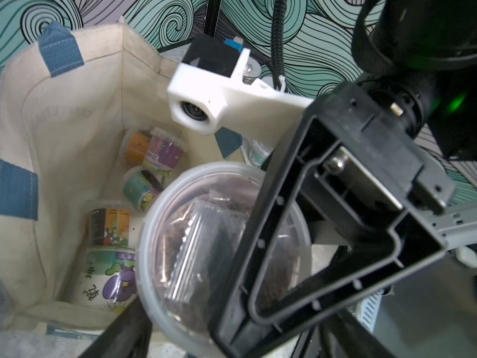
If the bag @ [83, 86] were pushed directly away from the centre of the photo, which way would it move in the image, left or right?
Left
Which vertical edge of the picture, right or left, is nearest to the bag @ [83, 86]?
Left
